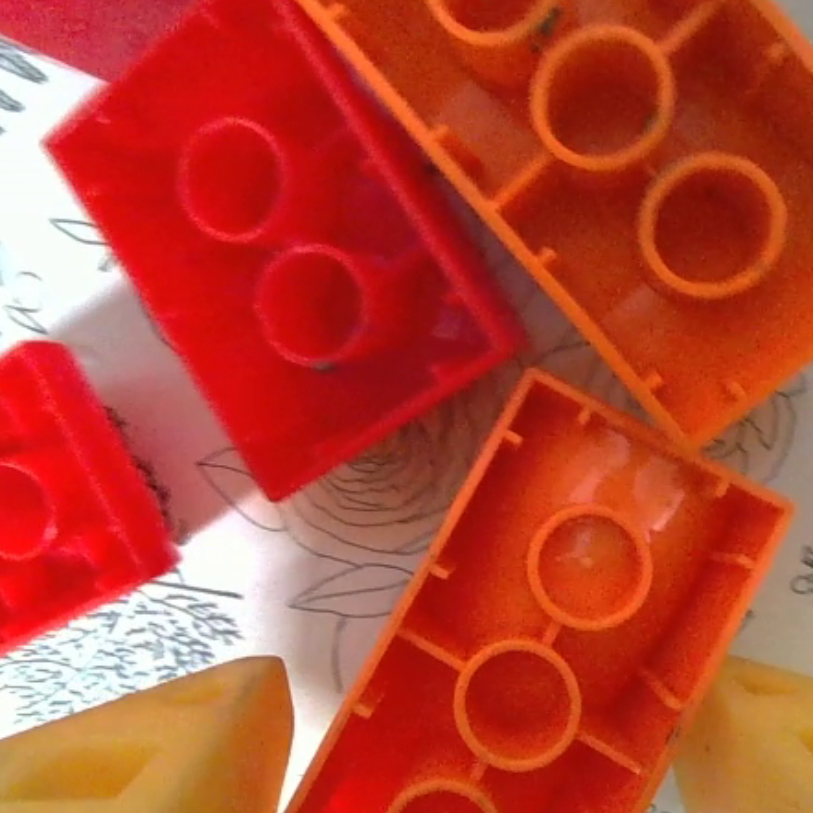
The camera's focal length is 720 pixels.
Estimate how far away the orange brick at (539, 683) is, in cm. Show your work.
Real size: about 3.1 cm
Edge pixels: (401, 608), (670, 754)
Apparent size = sqrt((670 - 401)^2 + (754 - 608)^2) = 306 px
Depth = focal length * real size / apparent size = 720 * 3.1 / 306 = 7.3 cm
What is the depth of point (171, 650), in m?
0.112
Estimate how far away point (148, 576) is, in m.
0.083
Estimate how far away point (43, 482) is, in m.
0.086
